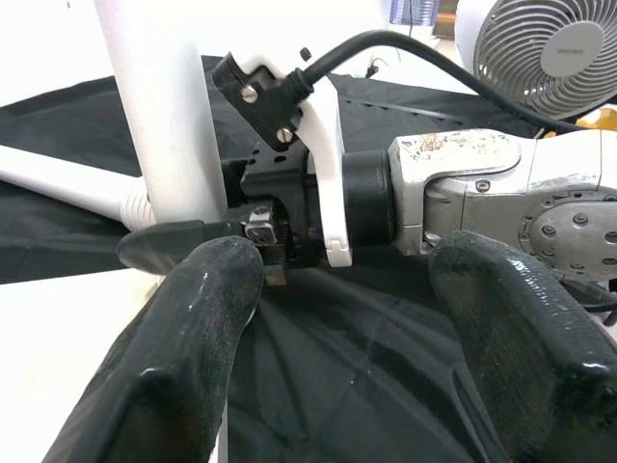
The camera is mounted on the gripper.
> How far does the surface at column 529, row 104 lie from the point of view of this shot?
54 cm
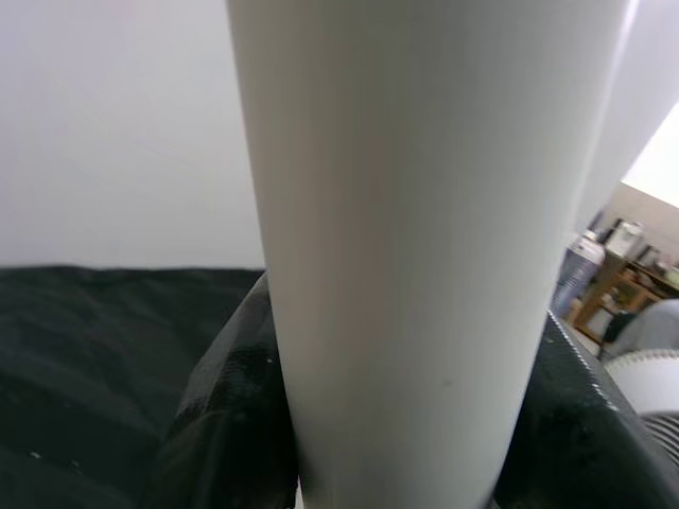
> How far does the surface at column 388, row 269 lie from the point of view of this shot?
6 cm
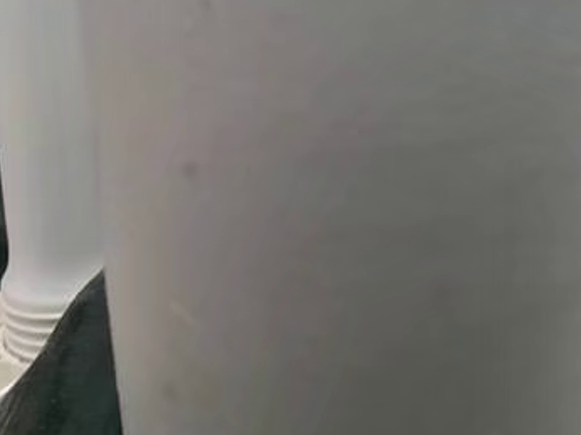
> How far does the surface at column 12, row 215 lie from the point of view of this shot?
22 cm
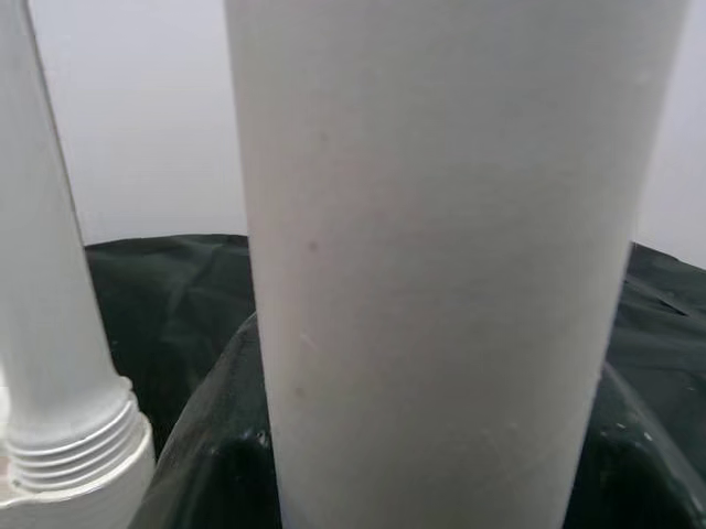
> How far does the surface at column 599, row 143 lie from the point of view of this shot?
5 cm
